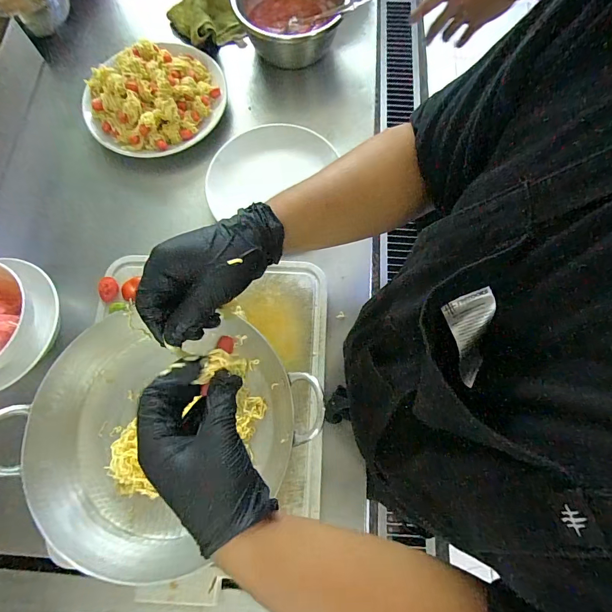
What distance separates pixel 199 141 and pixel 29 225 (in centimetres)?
32.3

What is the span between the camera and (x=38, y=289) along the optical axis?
1.726ft

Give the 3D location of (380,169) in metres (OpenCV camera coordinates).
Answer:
(0.070, -0.128, 0.345)

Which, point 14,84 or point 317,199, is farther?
point 14,84

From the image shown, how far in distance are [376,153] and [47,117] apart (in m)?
0.70

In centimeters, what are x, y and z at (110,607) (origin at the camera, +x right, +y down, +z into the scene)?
(-25.0, 38.6, 47.0)

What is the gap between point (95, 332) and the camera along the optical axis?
0.49 m

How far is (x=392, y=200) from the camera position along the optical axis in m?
0.35

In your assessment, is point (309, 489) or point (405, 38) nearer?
point (309, 489)

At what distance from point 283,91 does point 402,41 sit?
0.34 metres

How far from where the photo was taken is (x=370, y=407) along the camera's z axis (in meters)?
0.40

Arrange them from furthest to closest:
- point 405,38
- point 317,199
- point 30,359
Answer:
point 405,38 → point 30,359 → point 317,199

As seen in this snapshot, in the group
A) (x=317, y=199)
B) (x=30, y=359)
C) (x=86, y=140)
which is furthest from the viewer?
(x=86, y=140)

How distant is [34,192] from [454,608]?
2.676 feet

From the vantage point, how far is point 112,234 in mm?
646

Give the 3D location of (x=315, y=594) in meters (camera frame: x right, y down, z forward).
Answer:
(0.006, 0.189, 0.240)

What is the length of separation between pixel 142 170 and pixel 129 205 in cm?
6.7

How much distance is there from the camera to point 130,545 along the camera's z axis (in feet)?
1.44

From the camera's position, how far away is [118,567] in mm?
411

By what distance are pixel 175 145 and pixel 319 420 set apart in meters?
0.54

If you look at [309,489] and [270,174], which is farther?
[270,174]

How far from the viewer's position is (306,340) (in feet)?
1.76

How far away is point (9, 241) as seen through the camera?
2.032 ft
